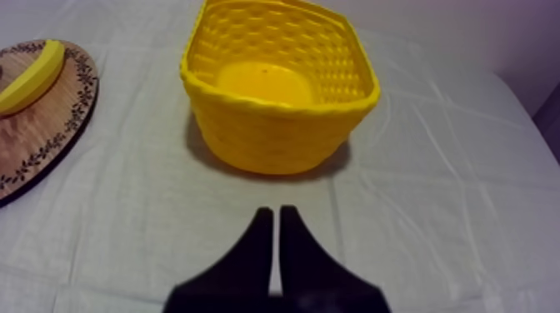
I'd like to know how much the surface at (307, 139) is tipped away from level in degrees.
82
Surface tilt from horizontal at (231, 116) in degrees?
78
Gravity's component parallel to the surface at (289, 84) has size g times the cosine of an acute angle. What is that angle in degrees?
89
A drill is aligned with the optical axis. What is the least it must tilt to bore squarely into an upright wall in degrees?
48
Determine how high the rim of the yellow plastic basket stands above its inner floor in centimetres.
10.4
